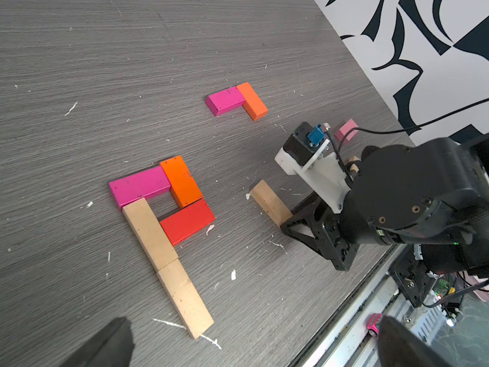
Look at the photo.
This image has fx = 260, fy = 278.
**Question:** Find the left/right offset of the magenta block @ (227, 99) relative to the tips of the gripper.
**Answer:** Left by 33 mm

**Question:** Does aligning the hand with the orange side block @ (255, 107) involve moving right? True or false?
**Answer:** True

**Question:** Which side would I find the light pink block @ (146, 184) on relative to my fingers, left or right?
**Answer:** Left

**Question:** If the gripper moves 150 mm in the direction it points, is it still short of the magenta block @ (227, 99), or not? True or false?
**Answer:** True

